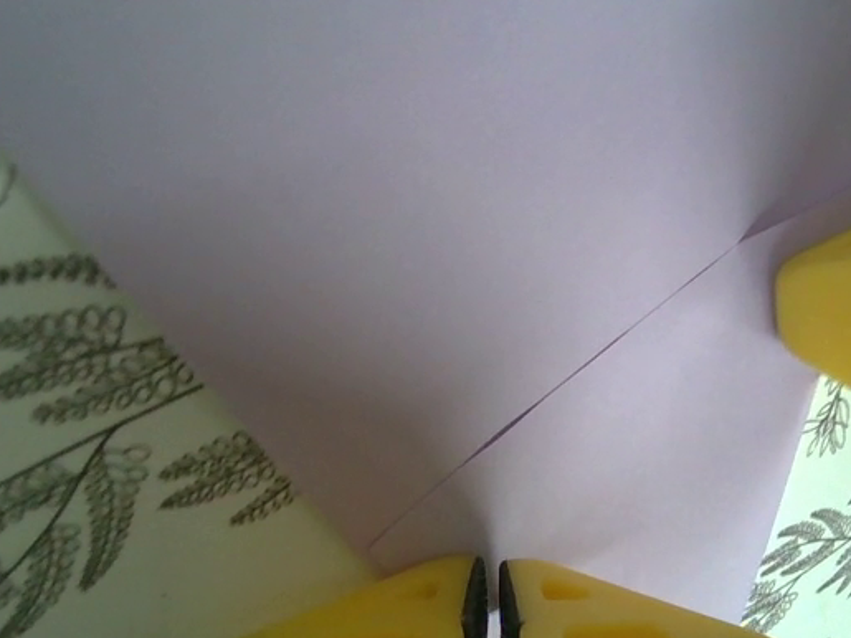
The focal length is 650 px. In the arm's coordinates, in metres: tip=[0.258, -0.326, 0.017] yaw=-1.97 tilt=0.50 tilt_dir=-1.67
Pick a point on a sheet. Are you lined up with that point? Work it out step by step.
Sheet: at (446, 200)
Spot straight below the gripper: (489, 577)
Offset right in the image ≈ -0.006 m
Offset up in the image ≈ 0.055 m
Image right, in the arm's axes = (cos(yaw), sin(yaw)) = (cos(-1.97), sin(-1.97)) = (-0.389, -0.921)
Image up, in the arm's axes = (-sin(yaw), cos(yaw)) = (0.921, -0.389)
Move = offset right × image right + offset up × image up = -0.006 × (-0.389, -0.921) + 0.055 × (0.921, -0.389) = (0.053, -0.016) m
Goal = tip + move = (0.258, -0.326) + (0.053, -0.016) = (0.311, -0.342) m
Length of the move = √(0.053² + (-0.016)²) = 0.055 m
Lined up (within 0.02 m)? 0.055 ≥ 0.02, so no
